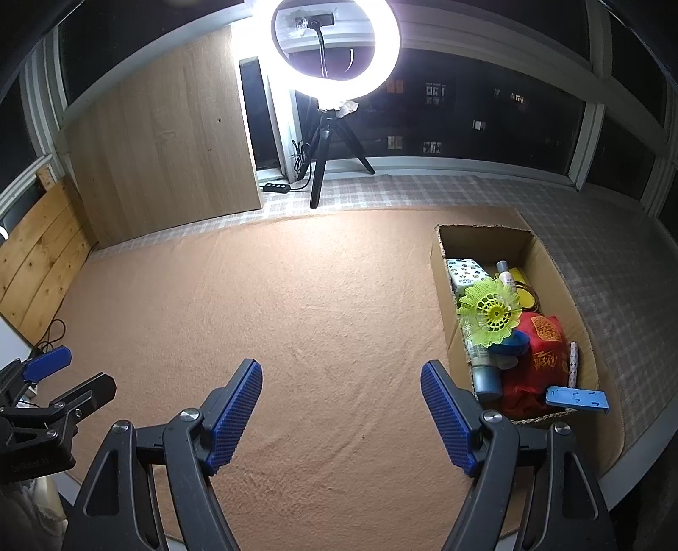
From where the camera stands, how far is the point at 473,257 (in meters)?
0.352

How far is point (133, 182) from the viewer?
432mm

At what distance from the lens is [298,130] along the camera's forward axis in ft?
1.615

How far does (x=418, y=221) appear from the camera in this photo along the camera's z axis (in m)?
0.435

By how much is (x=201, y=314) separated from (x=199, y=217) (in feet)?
0.937

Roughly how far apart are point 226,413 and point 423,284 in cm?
31.9

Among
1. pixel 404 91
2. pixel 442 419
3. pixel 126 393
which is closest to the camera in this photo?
pixel 442 419

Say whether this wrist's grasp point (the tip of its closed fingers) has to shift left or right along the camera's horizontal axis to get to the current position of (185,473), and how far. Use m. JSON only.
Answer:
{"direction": "left", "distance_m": 0.040}

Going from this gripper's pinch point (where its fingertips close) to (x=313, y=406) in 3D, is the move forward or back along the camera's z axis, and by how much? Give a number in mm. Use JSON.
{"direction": "forward", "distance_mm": 129}

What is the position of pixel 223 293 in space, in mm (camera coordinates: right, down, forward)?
(-178, -1, 370)

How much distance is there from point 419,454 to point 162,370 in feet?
1.111

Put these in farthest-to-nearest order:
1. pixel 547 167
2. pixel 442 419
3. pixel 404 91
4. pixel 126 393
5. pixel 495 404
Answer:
1. pixel 547 167
2. pixel 404 91
3. pixel 126 393
4. pixel 495 404
5. pixel 442 419

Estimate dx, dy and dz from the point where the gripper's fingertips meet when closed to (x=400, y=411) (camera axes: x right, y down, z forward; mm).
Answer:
(61, 84, 117)

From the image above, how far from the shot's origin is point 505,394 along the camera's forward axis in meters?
0.208

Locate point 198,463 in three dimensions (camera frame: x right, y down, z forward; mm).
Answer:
(-37, 44, 50)

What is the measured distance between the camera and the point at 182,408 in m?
0.259

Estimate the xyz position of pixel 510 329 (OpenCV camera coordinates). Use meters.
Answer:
(0.153, 0.032, 0.198)

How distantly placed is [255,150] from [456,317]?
1.919ft

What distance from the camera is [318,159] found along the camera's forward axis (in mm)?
455

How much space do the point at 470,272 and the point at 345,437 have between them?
234 mm

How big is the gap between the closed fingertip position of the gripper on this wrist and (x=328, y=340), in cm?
18.1

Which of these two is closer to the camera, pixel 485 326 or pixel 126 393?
pixel 485 326

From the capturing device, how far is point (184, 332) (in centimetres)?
33.0

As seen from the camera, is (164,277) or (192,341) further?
(164,277)

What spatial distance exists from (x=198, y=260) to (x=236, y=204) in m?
0.153

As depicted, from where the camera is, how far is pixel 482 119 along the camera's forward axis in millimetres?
486

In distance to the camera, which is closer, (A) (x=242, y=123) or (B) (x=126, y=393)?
(B) (x=126, y=393)
